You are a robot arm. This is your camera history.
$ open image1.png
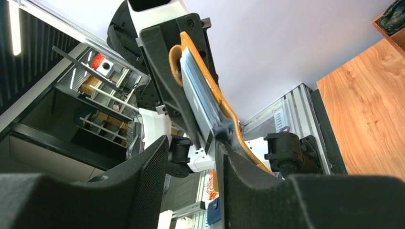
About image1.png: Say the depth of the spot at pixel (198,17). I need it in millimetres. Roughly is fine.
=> 196
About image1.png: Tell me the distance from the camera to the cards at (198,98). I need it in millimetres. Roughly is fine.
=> 141
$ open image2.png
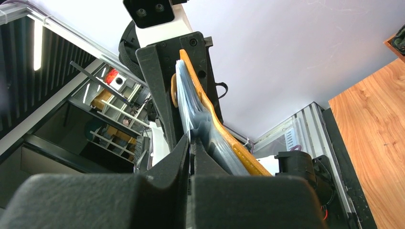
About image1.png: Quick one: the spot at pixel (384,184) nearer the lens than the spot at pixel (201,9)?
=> yes
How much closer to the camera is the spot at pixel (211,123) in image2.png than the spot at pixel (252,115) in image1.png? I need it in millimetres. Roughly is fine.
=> 704
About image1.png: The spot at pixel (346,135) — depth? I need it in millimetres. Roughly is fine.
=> 474
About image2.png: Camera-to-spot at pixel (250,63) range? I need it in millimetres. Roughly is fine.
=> 629
